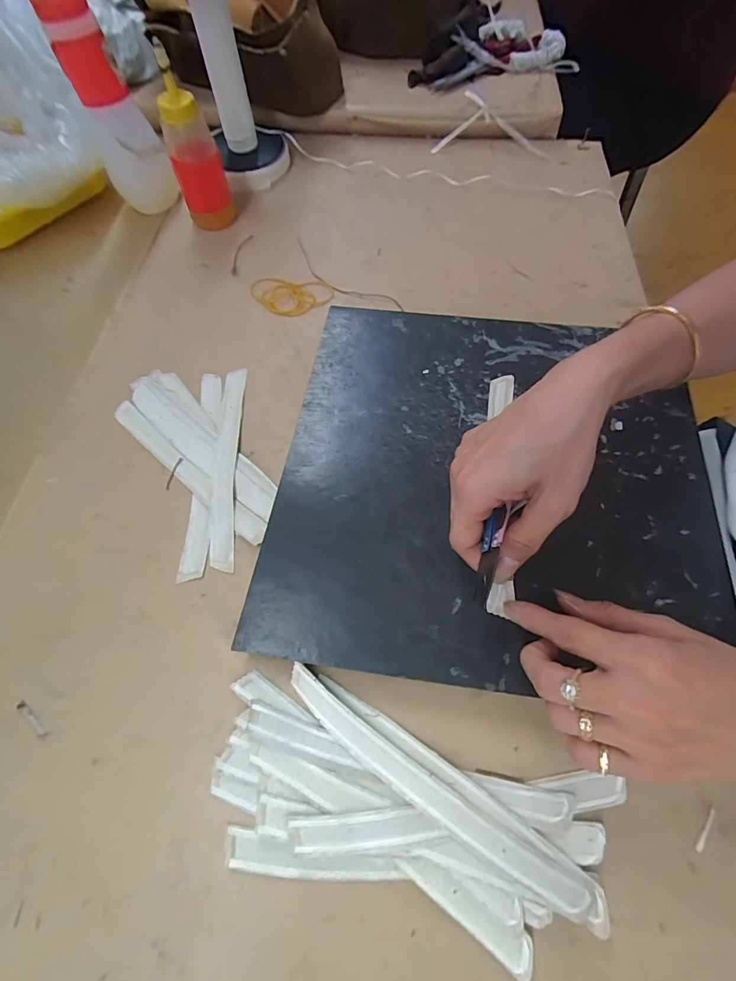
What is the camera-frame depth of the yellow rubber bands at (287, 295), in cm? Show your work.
Opposite edges: (250, 292), (333, 297)
True size across the line of sight ≈ 8.6 cm
Size in pixels = √((333 − 250)² + (297 − 292)²) = 83 px
Focal length ≈ 420 px
Distance = focal length × true size / size in pixels = 420 × 8.6 / 83 = 43.5 cm
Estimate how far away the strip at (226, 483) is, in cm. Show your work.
Opposite edges: (233, 371), (220, 572)
True size across the line of sight ≈ 16.3 cm
Size in pixels = √((233 − 220)² + (572 − 371)²) = 201 px
Distance = focal length × true size / size in pixels = 420 × 16.3 / 201 = 34.1 cm
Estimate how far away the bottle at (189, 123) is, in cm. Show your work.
Opposite edges: (152, 39), (221, 229)
True size across the line of sight ≈ 21.1 cm
Size in pixels = √((221 − 152)² + (229 − 39)²) = 202 px
Distance = focal length × true size / size in pixels = 420 × 21.1 / 202 = 43.9 cm
